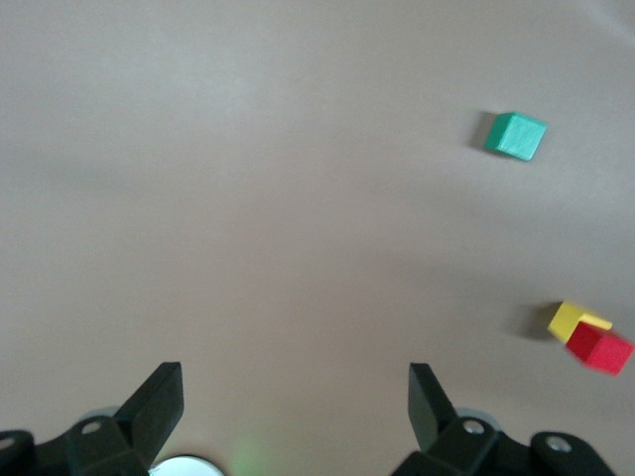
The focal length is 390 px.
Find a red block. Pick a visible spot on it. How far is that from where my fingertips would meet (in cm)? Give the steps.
Where the fingertips would meet: at (296, 387), depth ≈ 16.4 cm
Red block: at (602, 351), depth ≈ 51.2 cm
Ahead = object depth - fingertip depth = 51.2 - 16.4 = 34.8 cm
Right of the fingertips ≈ 39.0 cm
Down from the fingertips ≈ 8.5 cm
Straight-line distance = √(ahead² + right² + down²) = √(34.8² + 39.0² + 8.5²) = 53.0 cm
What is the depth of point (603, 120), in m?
0.526
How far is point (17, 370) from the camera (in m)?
0.676
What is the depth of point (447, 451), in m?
0.095
